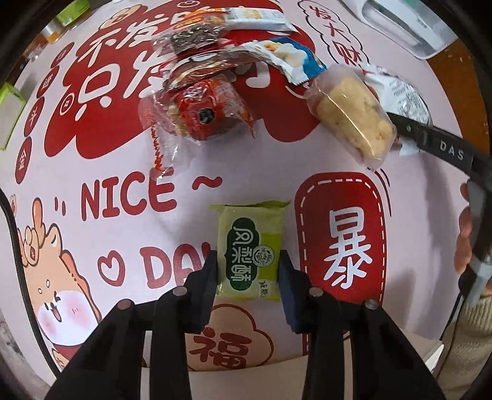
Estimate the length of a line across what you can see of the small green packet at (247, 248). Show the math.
Physical size ≈ 3.6 cm
Edge pixels: (217, 248), (279, 250)
Apparent size = sqrt((279 - 217)^2 + (250 - 248)^2) = 62 px
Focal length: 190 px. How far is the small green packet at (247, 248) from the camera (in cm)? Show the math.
Depth = focal length * physical size / apparent size = 190 * 3.6 / 62 = 11.0 cm
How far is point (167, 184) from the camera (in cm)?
12.5
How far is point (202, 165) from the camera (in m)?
0.128
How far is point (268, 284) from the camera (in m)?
0.106
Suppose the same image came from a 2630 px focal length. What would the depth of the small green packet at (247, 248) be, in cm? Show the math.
Depth = focal length * physical size / apparent size = 2630 * 3.6 / 62 = 152.7 cm
